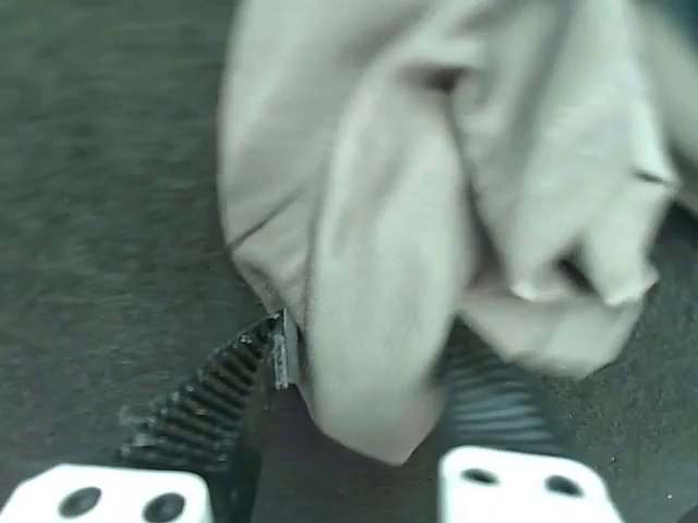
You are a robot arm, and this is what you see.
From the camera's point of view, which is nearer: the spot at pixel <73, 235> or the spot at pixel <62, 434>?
spot at pixel <73, 235>
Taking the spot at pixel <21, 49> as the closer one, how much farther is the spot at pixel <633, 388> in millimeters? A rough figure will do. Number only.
47
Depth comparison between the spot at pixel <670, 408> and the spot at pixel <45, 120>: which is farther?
spot at pixel <670, 408>
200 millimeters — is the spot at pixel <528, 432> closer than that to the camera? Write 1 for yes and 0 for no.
1
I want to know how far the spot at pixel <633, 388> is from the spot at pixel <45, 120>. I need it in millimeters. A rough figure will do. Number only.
185
